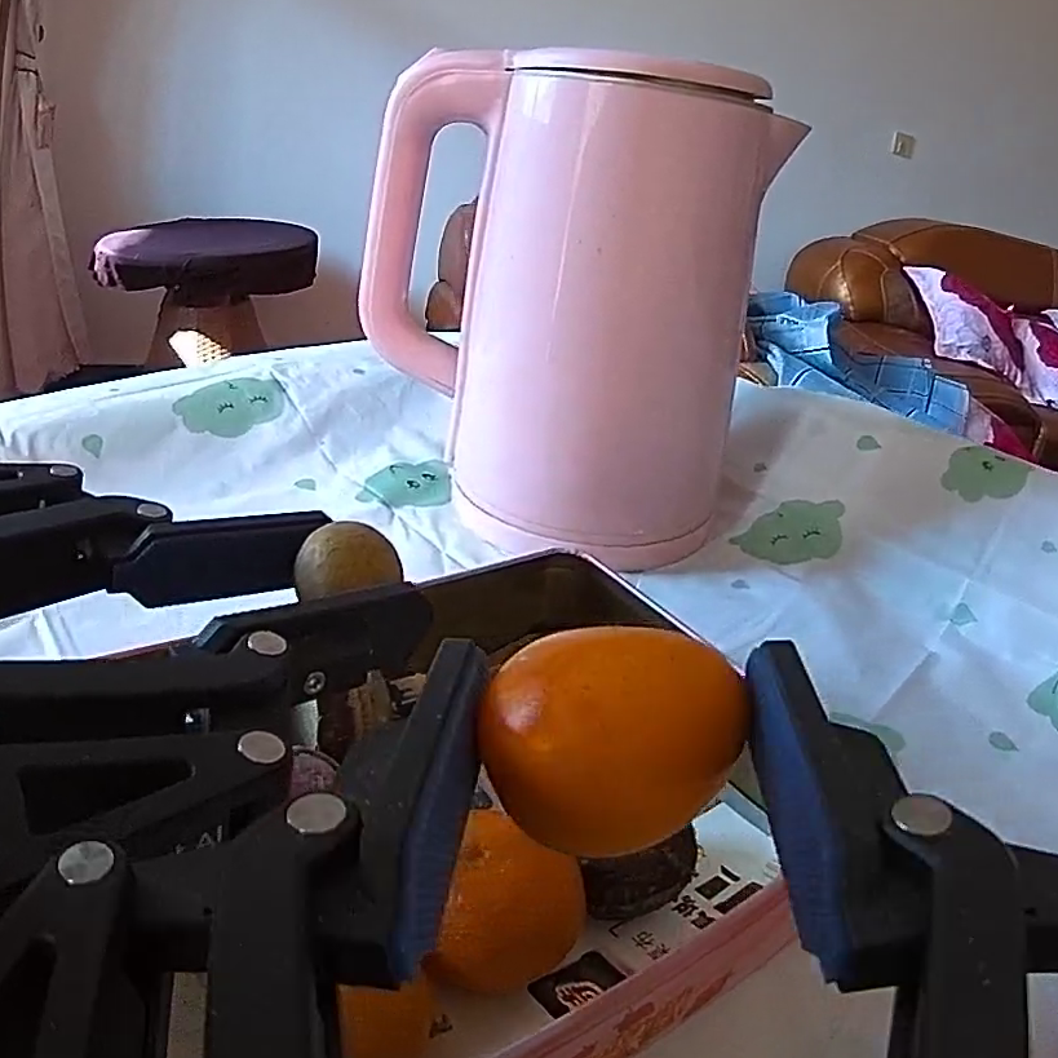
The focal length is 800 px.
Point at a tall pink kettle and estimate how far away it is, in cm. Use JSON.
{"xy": [605, 305], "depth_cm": 32.3}
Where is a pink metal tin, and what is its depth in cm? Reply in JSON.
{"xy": [605, 1000], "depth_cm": 12.8}
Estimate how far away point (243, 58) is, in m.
1.92
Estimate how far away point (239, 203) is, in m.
2.09
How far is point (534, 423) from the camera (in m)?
0.35
